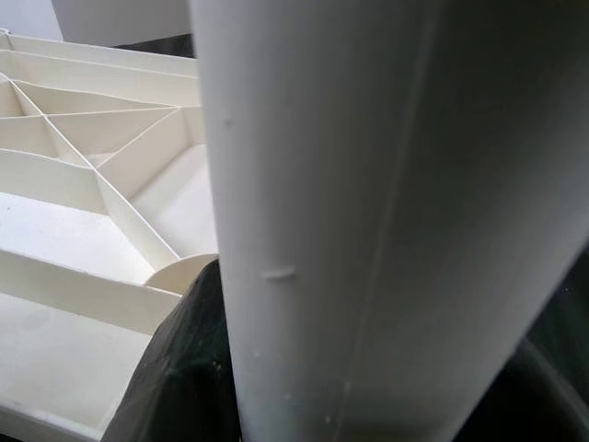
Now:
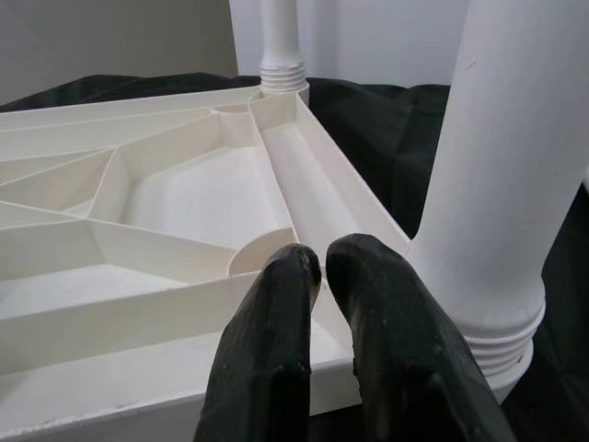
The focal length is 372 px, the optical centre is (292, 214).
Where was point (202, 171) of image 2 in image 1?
hidden
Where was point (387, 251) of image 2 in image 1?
on the gripper
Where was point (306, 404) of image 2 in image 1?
on the gripper
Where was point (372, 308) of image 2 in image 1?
on the gripper
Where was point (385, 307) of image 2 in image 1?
on the gripper
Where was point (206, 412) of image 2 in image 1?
on the gripper
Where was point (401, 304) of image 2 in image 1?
on the gripper
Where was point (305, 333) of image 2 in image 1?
on the gripper
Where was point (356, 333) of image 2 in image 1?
on the gripper
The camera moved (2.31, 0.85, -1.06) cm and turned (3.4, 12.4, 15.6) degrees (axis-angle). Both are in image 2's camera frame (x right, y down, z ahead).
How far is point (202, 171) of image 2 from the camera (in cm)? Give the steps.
Match in image 1: hidden, so can't triangulate
Depth ≈ 31.5 cm
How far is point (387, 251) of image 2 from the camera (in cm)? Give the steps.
Match in image 1: it moves with the camera, so can't triangulate
Depth ≈ 8.6 cm
